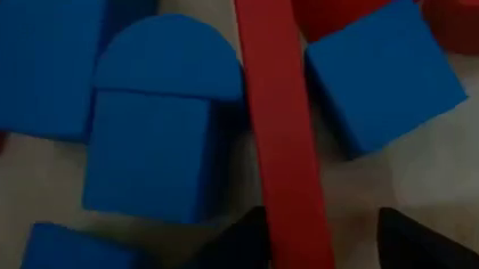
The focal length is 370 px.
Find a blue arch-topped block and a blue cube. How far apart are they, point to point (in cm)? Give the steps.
Blue arch-topped block: at (170, 57), depth ≈ 9.2 cm
Blue cube: at (386, 82), depth ≈ 9.0 cm
Gap in the image plane ≈ 5.4 cm
Depth gap = 9.2 − 9.0 = 0.2 cm
Distance = √(gap in the image plane² + depth gap²) = √(5.4² + 0.2²) = 5.4 cm
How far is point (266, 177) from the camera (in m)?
0.09
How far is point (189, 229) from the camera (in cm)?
11.7
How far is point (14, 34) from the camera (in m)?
0.10
